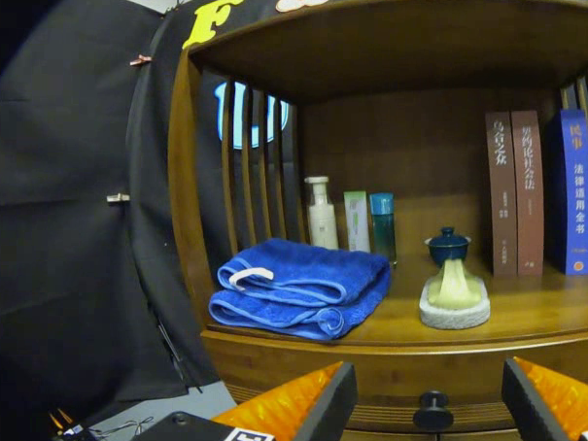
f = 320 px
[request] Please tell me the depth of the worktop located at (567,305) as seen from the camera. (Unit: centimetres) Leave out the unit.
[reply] 22.4
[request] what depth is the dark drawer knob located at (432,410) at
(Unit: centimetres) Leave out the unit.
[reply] 21.6
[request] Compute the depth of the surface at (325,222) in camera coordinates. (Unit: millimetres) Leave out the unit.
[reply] 514
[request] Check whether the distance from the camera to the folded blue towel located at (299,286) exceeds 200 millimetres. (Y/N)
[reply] Y
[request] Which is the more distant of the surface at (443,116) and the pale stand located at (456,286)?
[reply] surface at (443,116)
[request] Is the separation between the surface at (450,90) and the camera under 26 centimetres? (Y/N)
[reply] N
